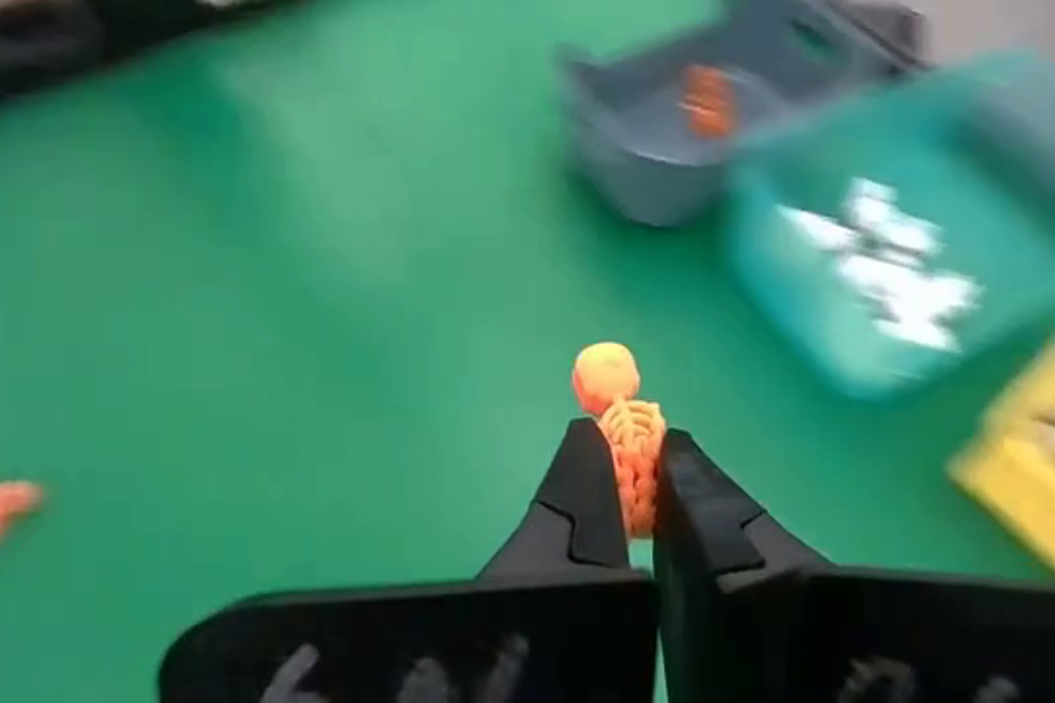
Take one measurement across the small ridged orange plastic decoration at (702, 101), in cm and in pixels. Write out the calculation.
Physical size ~ 3.1 cm
Edges: (682, 101), (731, 101)
Apparent size = 731 - 682 = 49 px
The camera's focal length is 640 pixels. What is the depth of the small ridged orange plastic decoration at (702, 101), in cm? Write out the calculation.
Depth = focal length * physical size / apparent size = 640 * 3.1 / 49 = 40.5 cm
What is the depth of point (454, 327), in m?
0.322
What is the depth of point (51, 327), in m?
0.300
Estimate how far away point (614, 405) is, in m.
0.114
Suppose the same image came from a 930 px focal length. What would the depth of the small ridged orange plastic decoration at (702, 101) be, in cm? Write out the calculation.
Depth = focal length * physical size / apparent size = 930 * 3.1 / 49 = 58.8 cm
